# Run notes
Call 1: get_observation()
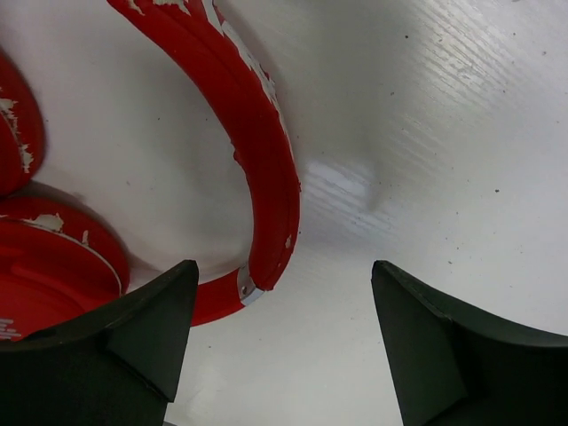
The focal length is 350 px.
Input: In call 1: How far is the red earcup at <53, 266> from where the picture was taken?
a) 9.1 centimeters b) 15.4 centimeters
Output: b
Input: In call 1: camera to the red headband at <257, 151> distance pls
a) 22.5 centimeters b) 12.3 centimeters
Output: b
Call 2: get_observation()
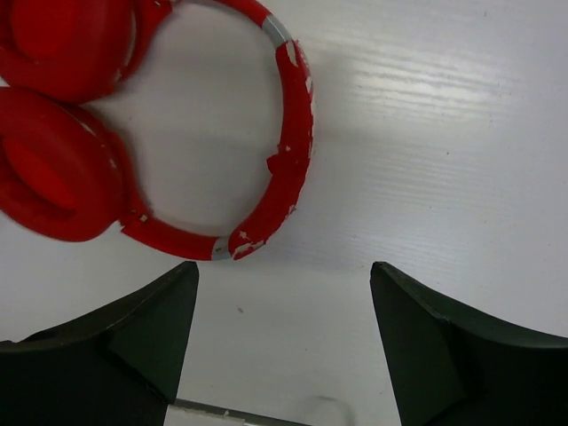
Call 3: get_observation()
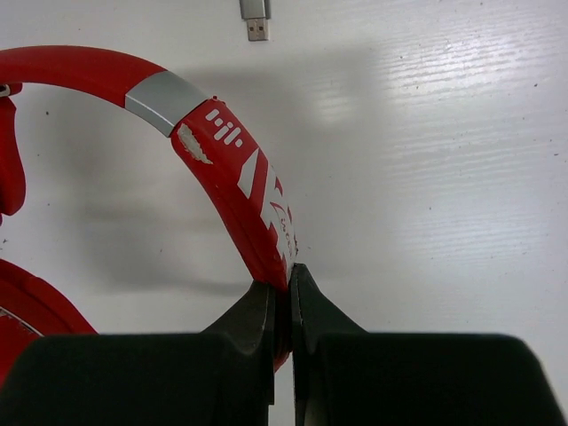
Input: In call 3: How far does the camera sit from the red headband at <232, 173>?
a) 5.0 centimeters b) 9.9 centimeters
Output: b
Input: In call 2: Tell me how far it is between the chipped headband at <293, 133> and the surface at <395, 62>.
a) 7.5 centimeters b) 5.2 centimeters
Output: a
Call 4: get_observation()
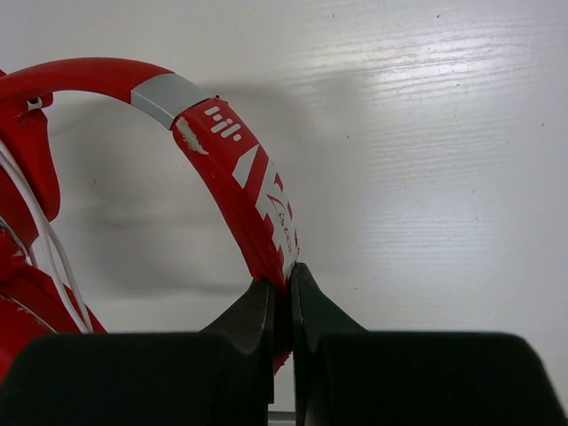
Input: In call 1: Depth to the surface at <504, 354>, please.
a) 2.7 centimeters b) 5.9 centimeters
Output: b
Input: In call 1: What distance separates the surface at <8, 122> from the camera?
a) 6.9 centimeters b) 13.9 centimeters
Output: b
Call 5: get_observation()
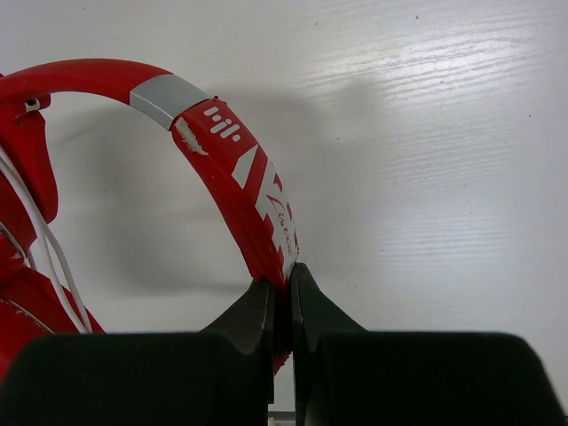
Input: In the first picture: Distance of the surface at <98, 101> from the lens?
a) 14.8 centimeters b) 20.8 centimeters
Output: a
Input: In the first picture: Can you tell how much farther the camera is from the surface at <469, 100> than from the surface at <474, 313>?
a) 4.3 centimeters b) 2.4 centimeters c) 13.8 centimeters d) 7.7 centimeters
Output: a
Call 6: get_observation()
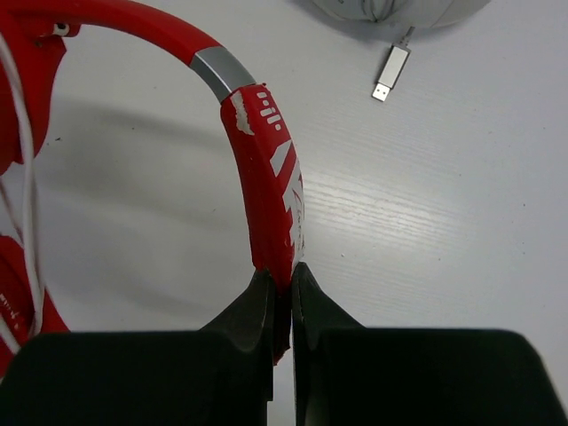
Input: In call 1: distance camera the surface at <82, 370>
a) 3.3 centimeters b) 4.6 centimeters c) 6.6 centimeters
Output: c
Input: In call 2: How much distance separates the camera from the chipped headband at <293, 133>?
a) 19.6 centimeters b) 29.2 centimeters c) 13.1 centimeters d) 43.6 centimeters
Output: a
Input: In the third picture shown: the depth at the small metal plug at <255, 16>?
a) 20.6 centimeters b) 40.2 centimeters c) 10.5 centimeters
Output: a
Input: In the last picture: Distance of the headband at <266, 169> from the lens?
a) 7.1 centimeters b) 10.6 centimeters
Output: b
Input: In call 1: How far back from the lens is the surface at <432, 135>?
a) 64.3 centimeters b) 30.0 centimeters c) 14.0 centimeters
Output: c
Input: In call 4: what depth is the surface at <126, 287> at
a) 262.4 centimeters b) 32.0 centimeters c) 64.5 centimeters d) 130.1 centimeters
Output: b
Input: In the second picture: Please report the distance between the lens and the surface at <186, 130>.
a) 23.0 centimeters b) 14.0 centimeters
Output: a
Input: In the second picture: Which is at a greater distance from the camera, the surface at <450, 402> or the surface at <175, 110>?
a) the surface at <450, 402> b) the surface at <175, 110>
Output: b
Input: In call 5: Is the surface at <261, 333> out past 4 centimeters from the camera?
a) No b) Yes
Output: b
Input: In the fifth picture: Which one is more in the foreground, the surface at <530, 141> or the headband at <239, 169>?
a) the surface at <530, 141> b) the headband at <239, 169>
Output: b
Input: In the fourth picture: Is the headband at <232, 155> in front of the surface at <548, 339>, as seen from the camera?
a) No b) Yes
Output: b
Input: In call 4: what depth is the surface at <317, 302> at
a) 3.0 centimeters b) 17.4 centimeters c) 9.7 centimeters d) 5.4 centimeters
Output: c
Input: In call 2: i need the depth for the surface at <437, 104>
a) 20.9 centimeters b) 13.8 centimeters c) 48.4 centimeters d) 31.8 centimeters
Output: a
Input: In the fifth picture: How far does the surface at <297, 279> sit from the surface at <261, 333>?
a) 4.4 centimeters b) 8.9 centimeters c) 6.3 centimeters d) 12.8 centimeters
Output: a
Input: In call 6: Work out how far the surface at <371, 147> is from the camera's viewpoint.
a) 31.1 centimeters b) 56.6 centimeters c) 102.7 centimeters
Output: a
